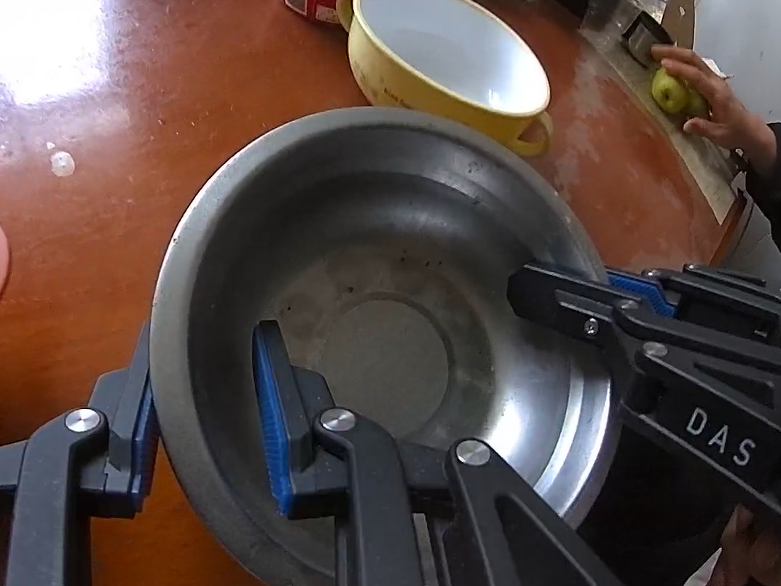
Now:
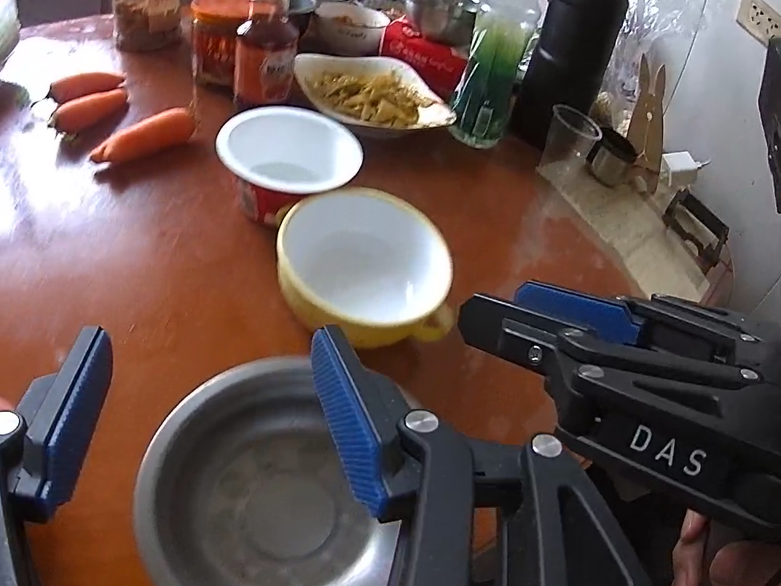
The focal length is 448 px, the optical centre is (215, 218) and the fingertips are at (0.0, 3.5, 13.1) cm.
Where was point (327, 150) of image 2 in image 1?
out of view
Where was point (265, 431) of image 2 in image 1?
[345, 229]
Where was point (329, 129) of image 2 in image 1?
out of view
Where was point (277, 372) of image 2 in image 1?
[365, 128]
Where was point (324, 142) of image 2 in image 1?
out of view
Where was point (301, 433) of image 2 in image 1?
[395, 235]
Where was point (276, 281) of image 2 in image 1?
[345, 64]
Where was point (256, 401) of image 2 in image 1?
[334, 176]
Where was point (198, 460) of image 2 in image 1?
[256, 266]
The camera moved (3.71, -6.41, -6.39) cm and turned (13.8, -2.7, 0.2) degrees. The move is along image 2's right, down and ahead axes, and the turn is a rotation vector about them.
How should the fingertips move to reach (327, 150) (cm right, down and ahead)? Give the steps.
Match in image 1: out of view, so can't triangulate
Depth ~ 36.0 cm
Right of the camera ~ 9.2 cm
Down from the camera ~ -5.6 cm
From the fingertips = (right, down, depth) - fingertips = (9.2, -5.6, 36.0) - (0.0, 3.5, 13.1) = (9.2, -9.1, 22.9) cm
Would closing now pinch that exact spot? no
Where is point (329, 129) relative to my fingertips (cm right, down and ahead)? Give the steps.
Match in image 1: out of view, so can't triangulate
Depth ~ 35.6 cm
Right of the camera ~ 9.4 cm
Down from the camera ~ -7.4 cm
From the fingertips = (right, down, depth) - fingertips = (9.4, -7.4, 35.6) - (0.0, 3.5, 13.1) = (9.4, -10.9, 22.5) cm
Would closing now pinch that exact spot? no
